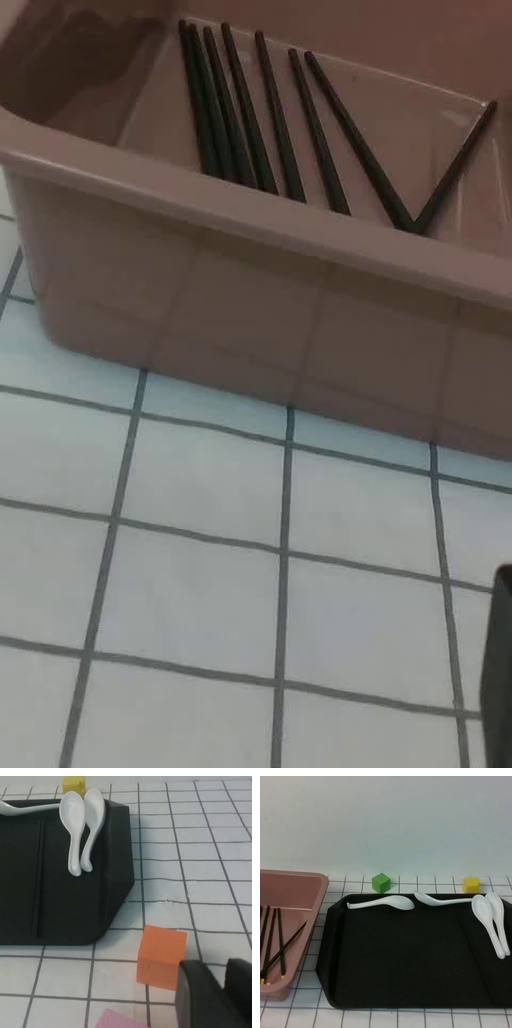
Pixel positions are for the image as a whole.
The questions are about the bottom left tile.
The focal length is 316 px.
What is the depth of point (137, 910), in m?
0.32
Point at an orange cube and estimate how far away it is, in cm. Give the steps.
Position in the image: (161, 956)
Endpoints: (154, 986), (167, 928)
Span in the image = √((167 − 154)² + (986 − 928)²) = 59 px
Physical span ≈ 4.7 cm
Distance = focal length × physical span ÷ span in the image = 316 × 4.7 ÷ 59 = 25.2 cm
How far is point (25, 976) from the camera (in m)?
0.27
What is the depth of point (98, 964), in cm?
27.1
